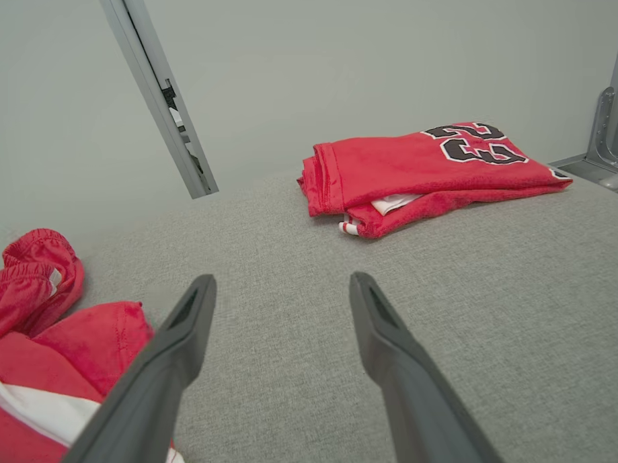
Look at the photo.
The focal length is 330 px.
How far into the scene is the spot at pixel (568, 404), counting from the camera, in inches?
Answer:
Around 6.2 in.
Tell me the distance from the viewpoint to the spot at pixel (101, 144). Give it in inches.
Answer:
Around 26.1 in.
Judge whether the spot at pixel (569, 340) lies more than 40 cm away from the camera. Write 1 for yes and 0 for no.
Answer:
0
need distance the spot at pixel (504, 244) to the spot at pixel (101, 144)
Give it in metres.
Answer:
Around 0.729 m.
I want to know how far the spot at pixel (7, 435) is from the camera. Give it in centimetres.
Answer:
Around 15.1 cm.
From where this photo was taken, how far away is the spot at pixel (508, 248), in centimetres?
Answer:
Around 25.0 cm.
